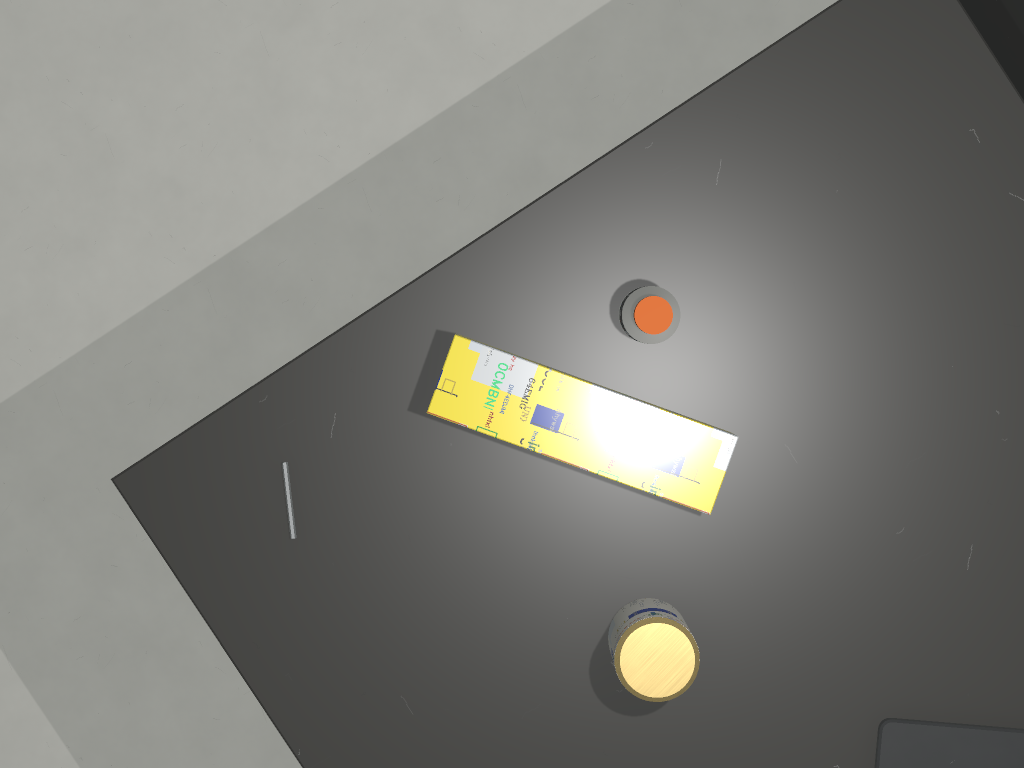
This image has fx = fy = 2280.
Q: Please report the distance between the lens and the box at (582, 424). Reply in plain English.
A: From where the picture was taken, the box at (582, 424) is about 1.81 meters away.
Q: Please report the distance between the lens and the surface at (526, 361). Reply in plain English.
A: From where the picture was taken, the surface at (526, 361) is about 1.81 meters away.
Q: Please report the distance between the lens and the bottle at (649, 314). Reply in plain English.
A: From where the picture was taken, the bottle at (649, 314) is about 1.77 meters away.
Q: Please report the distance between the lens and the can at (653, 650). Reply in plain English.
A: From where the picture was taken, the can at (653, 650) is about 1.76 meters away.
Q: Please report the distance between the lens and the surface at (655, 488). Reply in plain English.
A: From where the picture was taken, the surface at (655, 488) is about 1.81 meters away.
Q: Please report the distance between the lens and the surface at (619, 461). Reply in plain English.
A: From where the picture was taken, the surface at (619, 461) is about 1.81 meters away.
